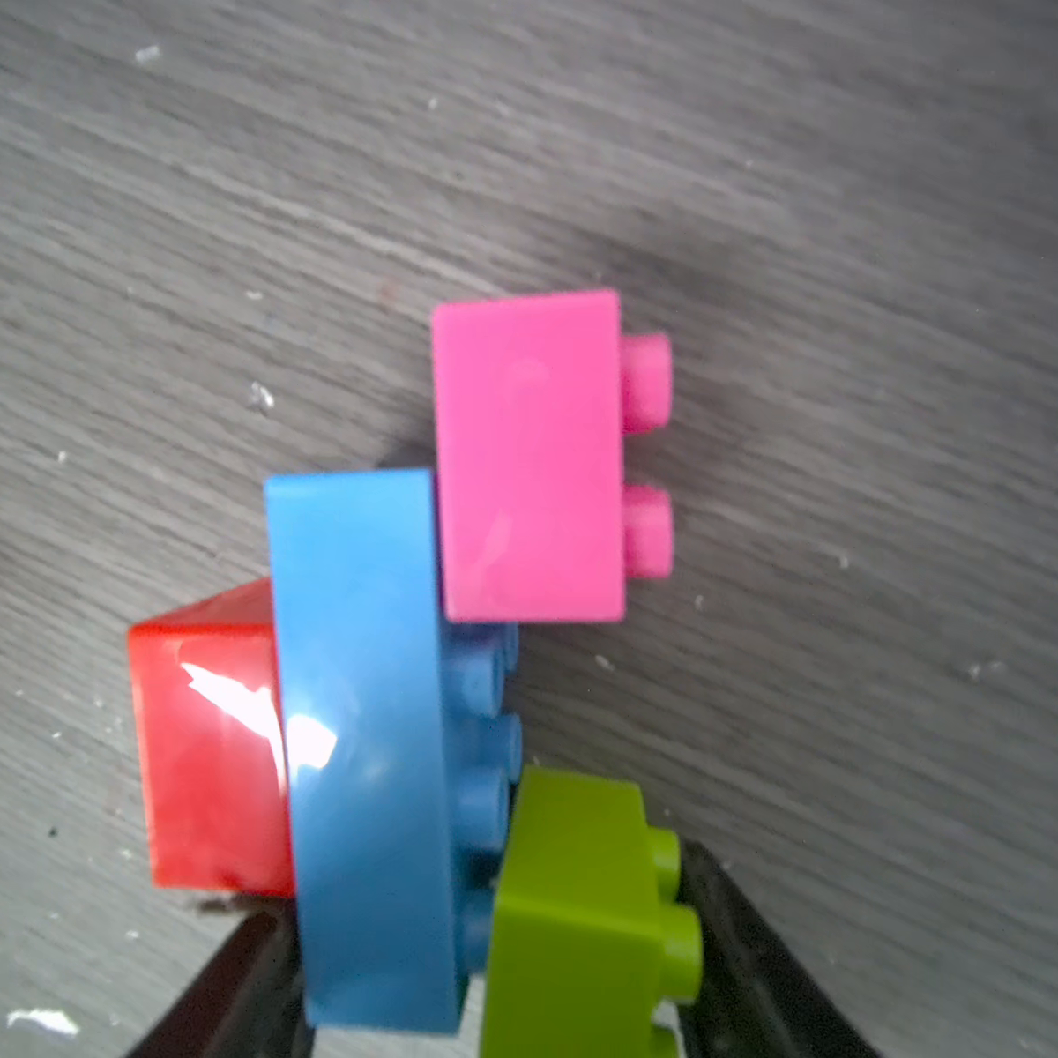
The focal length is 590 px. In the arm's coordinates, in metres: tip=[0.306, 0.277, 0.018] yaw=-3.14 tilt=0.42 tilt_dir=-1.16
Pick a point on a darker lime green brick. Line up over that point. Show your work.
Darker lime green brick: pixel (578, 916)
Spot straight below the gripper: (527, 870)
Error right in the picture: about 0.011 m
Error up in the picture: about 0.016 m, ignoring height (the point only appears below the landing spot because of the viewpoint)
Picture right, in the arm's axes = (cos(yaw), sin(yaw)) = (cos(-3.14), sin(-3.14)) = (-1.000, -0.002)
Picture up, in the arm's axes = (-sin(yaw), cos(yaw)) = (0.002, -1.000)
Move = error right * picture right + error up * picture up = 0.011 * (-1.000, -0.002) + 0.016 * (0.002, -1.000) = (-0.011, -0.016) m
New position = tip + move = (0.306, 0.277) + (-0.011, -0.016) = (0.295, 0.261) m
Length of the move = sqrt((-0.011)^2 + (-0.016)^2) = 0.019 m
Already lined up (within 0.02 m)? 0.019 < 0.02, so yes
